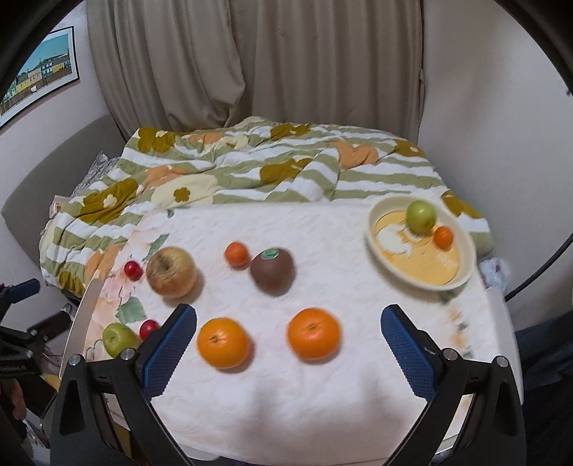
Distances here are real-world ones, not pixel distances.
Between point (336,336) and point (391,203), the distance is 26.4 cm.
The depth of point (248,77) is 103.3 cm.
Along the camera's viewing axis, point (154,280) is 24.4 cm out.
